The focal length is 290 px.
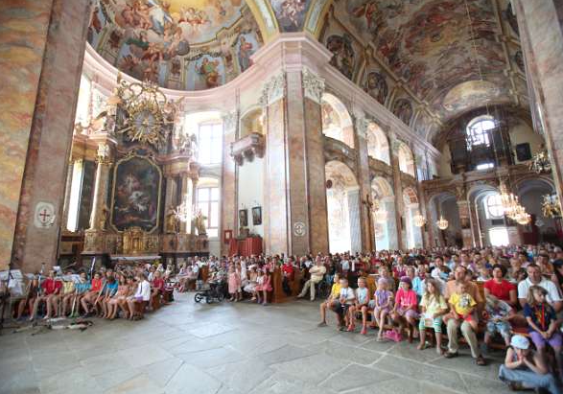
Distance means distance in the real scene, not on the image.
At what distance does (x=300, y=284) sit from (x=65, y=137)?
288 inches

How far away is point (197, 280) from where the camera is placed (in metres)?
10.4

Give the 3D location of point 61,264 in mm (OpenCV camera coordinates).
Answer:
(-8773, 2684, 11494)

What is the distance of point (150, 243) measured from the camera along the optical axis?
554 inches

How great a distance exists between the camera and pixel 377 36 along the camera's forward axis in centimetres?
1661

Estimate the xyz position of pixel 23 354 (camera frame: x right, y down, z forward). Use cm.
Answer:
(-337, 206, 376)

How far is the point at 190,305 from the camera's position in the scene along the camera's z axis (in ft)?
23.6

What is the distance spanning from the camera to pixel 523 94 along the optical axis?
20750mm

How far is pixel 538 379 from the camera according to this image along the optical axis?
2.50 m

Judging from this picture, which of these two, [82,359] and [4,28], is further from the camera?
[4,28]

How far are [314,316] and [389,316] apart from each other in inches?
70.0

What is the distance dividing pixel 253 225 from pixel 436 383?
1119 centimetres

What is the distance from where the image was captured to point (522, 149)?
23016 millimetres

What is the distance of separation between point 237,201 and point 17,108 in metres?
9.61

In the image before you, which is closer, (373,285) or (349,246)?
(373,285)

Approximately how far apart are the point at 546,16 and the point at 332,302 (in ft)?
20.8

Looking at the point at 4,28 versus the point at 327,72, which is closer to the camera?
the point at 4,28

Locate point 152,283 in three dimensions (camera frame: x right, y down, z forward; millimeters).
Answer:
(-3363, 2261, 7517)

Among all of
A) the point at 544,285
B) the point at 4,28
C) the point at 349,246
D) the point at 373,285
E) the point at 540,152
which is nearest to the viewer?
the point at 544,285

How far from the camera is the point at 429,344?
3.86 meters

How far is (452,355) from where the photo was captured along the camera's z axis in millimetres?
3439

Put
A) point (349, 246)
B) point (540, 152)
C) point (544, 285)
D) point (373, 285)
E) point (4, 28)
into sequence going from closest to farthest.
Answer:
point (544, 285) < point (373, 285) < point (4, 28) < point (540, 152) < point (349, 246)

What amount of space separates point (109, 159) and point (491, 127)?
28.7m
